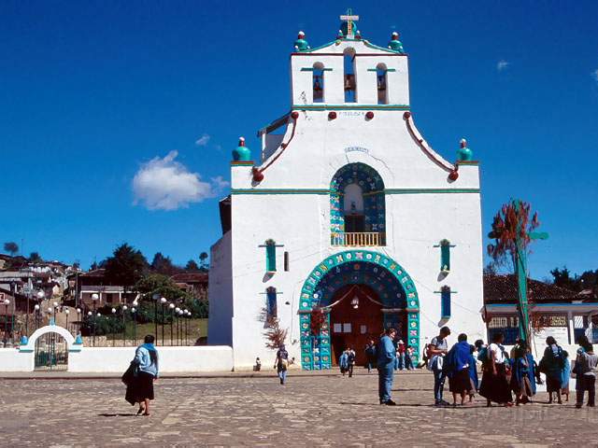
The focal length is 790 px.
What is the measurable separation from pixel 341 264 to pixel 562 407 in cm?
1623

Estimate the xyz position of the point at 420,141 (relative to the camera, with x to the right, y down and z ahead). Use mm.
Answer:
(4757, -3252, 30975)

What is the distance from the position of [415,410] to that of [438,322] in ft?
54.3

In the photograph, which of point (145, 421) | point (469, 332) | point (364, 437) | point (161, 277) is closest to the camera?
point (364, 437)

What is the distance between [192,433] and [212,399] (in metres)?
6.13

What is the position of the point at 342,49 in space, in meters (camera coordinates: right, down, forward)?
(1.73, -6.95, 31.38)

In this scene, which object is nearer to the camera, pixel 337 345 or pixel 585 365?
pixel 585 365

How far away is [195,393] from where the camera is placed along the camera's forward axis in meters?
18.7

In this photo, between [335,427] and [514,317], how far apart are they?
24.2 m

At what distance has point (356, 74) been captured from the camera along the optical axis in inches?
1231

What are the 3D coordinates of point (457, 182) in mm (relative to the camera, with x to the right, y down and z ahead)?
(6196, -1627, 30834)

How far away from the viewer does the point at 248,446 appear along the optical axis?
9.56 metres

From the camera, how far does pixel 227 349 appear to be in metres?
29.6

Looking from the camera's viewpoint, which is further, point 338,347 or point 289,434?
point 338,347

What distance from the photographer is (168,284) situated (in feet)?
227

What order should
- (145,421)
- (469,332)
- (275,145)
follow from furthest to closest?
(275,145) > (469,332) > (145,421)

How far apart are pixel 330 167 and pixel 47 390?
14.5 metres

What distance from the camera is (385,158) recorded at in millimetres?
30897

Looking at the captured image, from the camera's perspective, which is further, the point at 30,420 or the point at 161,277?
the point at 161,277

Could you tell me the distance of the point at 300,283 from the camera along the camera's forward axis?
2999 cm

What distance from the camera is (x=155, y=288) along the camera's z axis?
2667 inches

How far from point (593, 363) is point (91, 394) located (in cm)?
1125

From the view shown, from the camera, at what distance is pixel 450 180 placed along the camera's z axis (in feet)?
101
